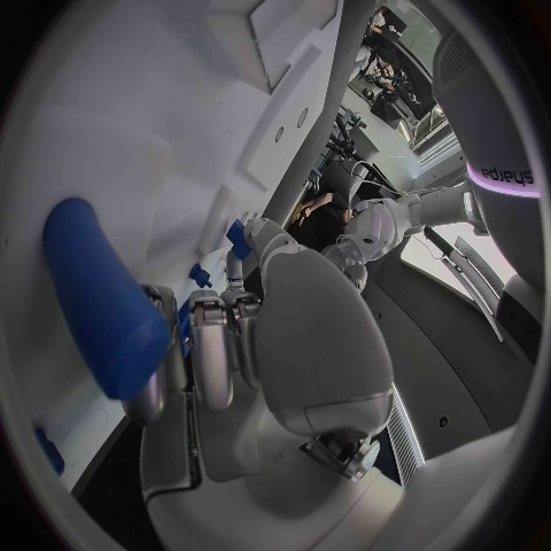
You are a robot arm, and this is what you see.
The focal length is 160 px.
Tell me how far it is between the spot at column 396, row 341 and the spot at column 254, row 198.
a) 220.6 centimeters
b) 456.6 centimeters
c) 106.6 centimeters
a

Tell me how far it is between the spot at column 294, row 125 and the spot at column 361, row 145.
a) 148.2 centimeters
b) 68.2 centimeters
a

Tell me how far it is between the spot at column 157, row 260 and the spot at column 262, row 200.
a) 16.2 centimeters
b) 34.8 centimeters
a

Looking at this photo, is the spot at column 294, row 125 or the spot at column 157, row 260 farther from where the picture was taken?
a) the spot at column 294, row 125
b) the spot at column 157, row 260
a

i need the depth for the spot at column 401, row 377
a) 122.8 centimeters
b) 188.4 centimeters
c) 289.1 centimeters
a

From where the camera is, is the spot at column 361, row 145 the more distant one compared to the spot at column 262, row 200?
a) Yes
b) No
a

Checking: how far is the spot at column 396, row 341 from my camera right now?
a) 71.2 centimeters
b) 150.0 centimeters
b

